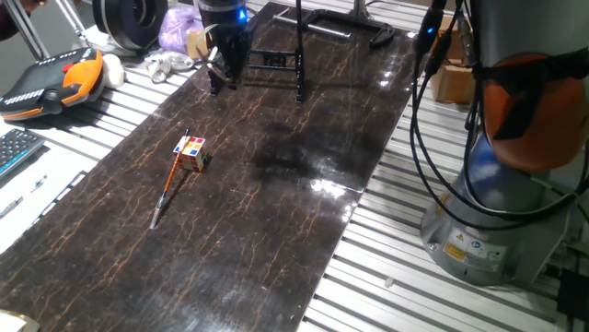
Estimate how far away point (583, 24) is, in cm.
43.1
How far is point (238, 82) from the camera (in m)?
0.845
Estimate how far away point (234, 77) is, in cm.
81.9
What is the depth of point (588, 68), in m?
0.444
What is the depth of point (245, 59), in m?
0.827
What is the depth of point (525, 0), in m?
0.434
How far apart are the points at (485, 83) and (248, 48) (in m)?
0.470
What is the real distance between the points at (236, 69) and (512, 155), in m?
0.525
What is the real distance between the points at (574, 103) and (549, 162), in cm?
7.0
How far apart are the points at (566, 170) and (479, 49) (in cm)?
17.0
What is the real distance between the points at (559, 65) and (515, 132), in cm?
8.2
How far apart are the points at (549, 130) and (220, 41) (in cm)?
53.0
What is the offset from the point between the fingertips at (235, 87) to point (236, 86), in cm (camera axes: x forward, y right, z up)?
-1.8, 0.4, -0.1
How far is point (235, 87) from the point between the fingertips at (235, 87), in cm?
1.9
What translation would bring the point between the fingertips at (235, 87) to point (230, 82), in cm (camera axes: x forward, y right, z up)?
-3.1, -0.5, 0.3
